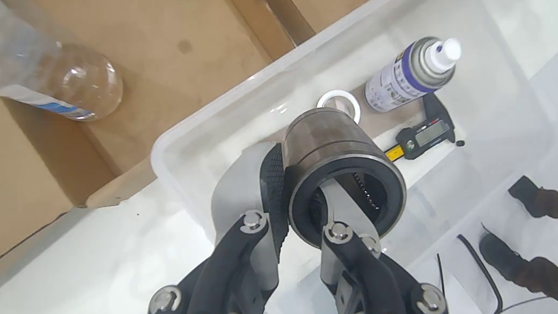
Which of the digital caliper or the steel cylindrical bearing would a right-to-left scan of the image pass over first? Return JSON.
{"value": "the digital caliper"}
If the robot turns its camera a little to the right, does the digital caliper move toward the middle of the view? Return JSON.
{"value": "yes"}
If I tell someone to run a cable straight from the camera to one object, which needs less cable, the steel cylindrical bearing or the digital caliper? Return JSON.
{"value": "the steel cylindrical bearing"}
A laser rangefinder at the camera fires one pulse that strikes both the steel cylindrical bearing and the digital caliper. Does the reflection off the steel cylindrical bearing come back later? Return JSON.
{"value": "no"}
